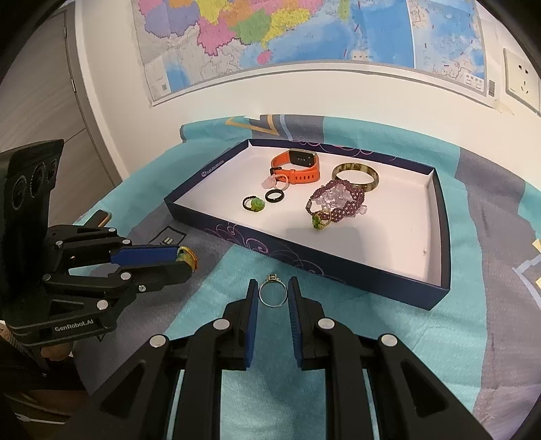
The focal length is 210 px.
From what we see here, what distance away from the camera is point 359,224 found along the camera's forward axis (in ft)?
0.627

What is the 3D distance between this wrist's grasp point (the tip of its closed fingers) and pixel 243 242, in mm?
71

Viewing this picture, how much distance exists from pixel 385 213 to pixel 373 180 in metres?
0.049

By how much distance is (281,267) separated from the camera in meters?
0.174

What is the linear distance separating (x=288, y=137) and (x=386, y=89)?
21.9 centimetres

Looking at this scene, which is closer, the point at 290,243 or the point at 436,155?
the point at 290,243

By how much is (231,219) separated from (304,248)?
0.109m

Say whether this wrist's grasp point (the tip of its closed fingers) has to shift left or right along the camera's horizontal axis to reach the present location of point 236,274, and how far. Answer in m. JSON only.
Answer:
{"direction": "left", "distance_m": 0.032}

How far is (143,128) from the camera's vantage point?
681mm

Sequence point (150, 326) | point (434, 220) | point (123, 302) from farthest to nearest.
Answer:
1. point (434, 220)
2. point (150, 326)
3. point (123, 302)

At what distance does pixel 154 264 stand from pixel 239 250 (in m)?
0.086

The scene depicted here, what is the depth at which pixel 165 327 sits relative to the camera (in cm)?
14.6

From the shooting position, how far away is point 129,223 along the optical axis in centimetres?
26.6

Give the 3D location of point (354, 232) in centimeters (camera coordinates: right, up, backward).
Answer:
(7.8, 0.2, -18.6)

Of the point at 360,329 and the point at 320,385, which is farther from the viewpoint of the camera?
the point at 360,329

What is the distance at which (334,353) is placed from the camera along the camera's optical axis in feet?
0.202

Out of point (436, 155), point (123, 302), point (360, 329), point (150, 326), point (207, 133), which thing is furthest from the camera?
point (207, 133)

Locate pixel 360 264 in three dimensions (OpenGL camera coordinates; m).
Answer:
(0.058, -0.020, -0.126)

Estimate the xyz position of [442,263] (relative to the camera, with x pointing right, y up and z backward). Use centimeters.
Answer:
(13.5, -2.3, -12.1)

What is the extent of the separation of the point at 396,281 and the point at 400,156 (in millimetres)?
266

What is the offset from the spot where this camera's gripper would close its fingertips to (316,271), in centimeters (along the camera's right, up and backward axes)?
(3.4, 0.7, -2.9)

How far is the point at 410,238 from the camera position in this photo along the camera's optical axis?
168 mm

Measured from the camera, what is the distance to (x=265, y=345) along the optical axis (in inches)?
5.09

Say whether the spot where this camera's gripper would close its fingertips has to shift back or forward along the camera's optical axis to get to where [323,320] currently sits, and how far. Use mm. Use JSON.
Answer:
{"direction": "back", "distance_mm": 50}

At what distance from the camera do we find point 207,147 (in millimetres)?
441

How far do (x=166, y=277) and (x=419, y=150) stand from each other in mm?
379
